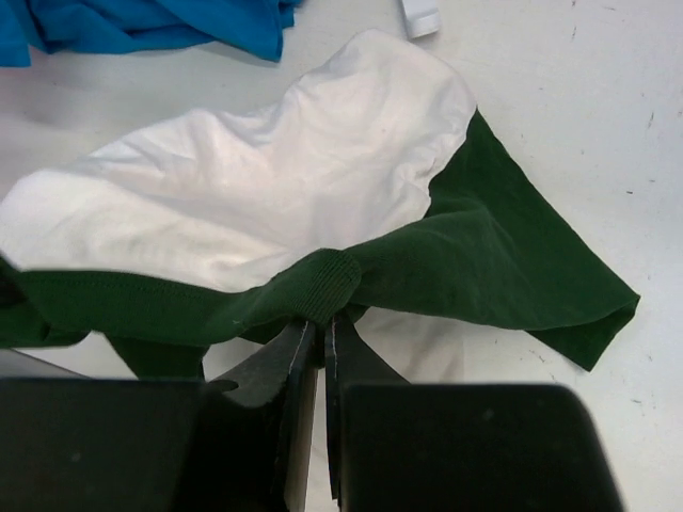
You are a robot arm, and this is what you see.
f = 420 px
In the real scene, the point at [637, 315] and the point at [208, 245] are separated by 346 mm, point to point.
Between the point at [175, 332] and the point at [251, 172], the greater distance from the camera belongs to the point at [251, 172].
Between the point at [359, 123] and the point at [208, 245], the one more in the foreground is the point at [208, 245].
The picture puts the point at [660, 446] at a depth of 331 mm.
